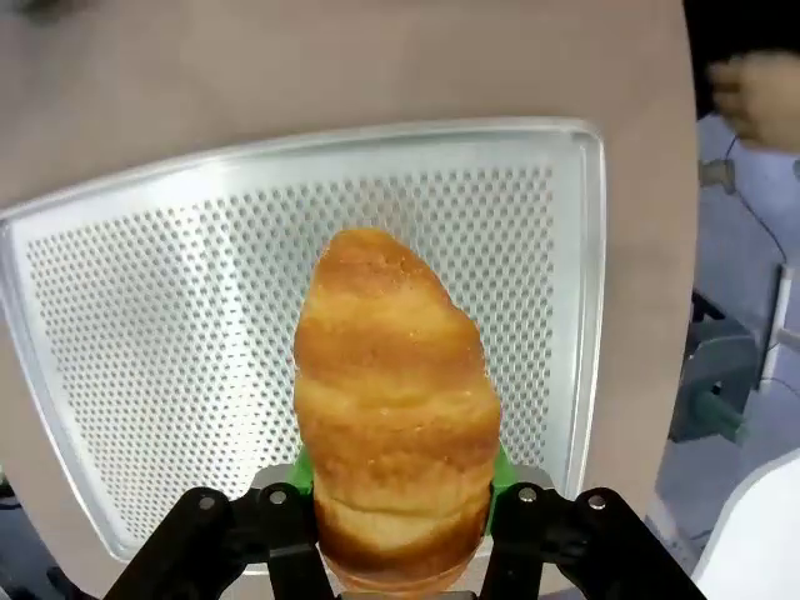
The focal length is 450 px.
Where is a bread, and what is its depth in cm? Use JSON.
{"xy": [398, 406], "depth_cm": 9.5}
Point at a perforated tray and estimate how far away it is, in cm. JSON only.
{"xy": [156, 280], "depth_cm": 24.7}
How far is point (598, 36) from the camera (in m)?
0.219
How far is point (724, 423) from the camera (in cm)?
75.6
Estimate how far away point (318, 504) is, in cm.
10.1
